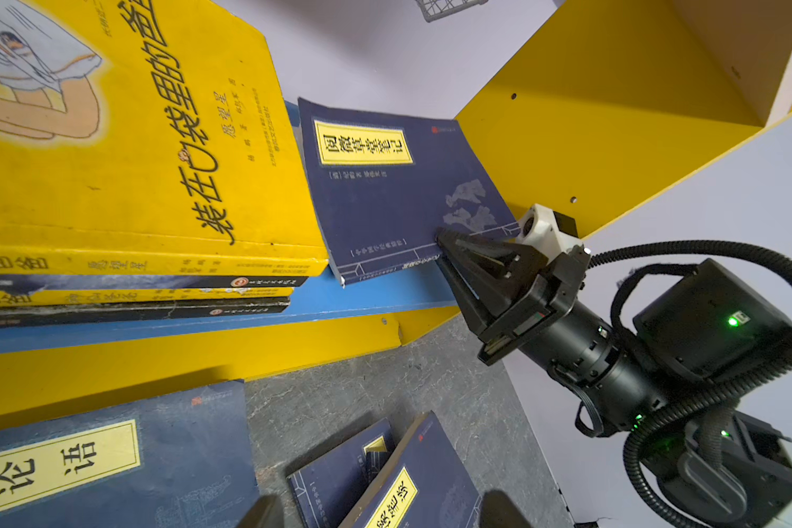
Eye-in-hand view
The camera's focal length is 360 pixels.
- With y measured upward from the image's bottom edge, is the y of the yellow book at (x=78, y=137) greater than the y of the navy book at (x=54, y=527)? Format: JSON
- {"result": "yes"}
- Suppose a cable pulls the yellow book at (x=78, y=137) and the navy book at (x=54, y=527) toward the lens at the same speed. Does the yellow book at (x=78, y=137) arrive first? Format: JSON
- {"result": "yes"}
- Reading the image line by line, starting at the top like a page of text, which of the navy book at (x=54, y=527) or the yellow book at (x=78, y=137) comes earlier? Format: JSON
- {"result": "the yellow book"}
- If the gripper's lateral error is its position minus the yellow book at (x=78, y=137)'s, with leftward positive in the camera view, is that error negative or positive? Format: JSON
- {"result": "negative"}
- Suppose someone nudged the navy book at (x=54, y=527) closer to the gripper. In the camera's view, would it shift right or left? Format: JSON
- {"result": "right"}
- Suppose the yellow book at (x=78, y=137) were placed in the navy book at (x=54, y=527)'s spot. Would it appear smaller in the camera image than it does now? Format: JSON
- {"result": "yes"}
